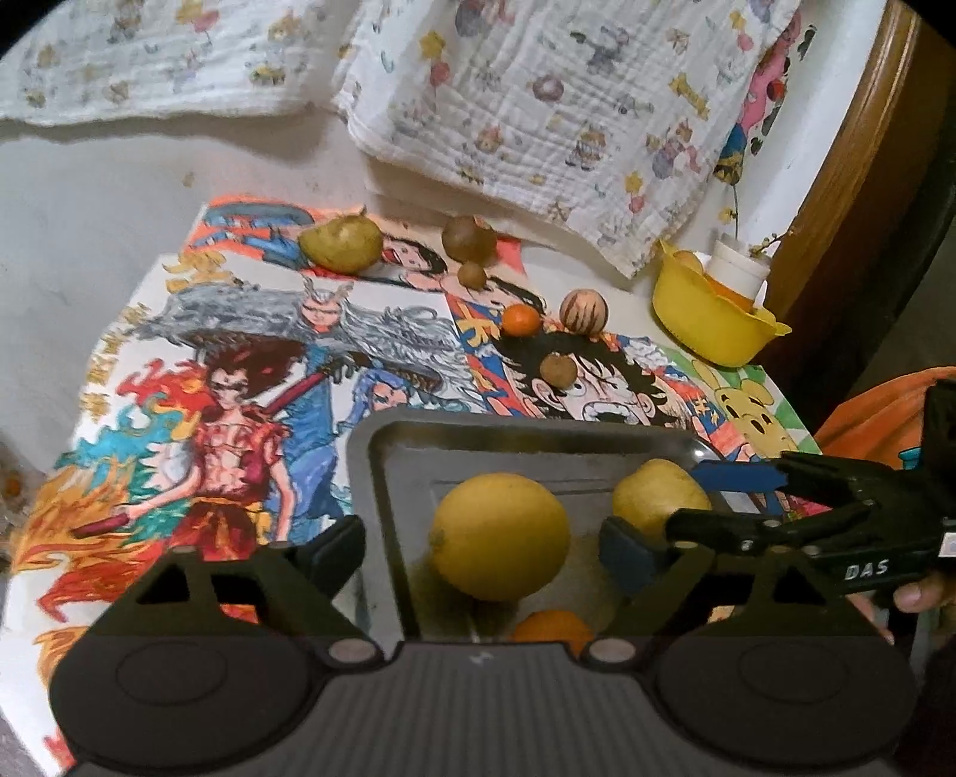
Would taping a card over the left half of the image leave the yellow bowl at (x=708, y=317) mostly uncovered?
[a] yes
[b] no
[a]
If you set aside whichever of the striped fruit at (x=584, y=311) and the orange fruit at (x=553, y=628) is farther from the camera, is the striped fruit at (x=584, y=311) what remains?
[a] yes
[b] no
[b]
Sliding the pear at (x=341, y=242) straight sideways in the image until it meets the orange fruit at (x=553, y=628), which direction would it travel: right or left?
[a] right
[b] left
[a]
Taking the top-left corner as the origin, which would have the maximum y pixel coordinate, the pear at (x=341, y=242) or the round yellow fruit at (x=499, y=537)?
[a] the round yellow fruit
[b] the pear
[a]
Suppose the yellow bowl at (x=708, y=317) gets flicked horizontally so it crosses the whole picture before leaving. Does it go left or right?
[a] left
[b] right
[a]
